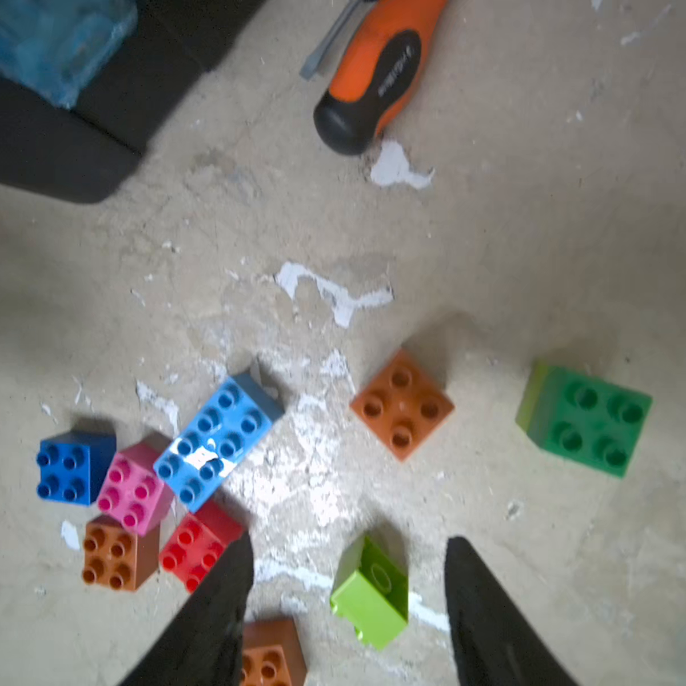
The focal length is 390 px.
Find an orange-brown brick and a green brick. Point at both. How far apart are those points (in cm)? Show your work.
Orange-brown brick: pixel (401, 403), depth: about 15.9 cm
Green brick: pixel (586, 418), depth: about 14.8 cm
Offset in the image plane: about 6.9 cm
Depth offset = 15.9 - 14.8 = 1.1 cm
Straight-line distance = sqrt(offset in the image plane^2 + depth offset^2) = sqrt(6.9^2 + 1.1^2) = 7.0 cm
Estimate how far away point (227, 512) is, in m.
0.216
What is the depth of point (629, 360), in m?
0.180
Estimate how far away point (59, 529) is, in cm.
23.6
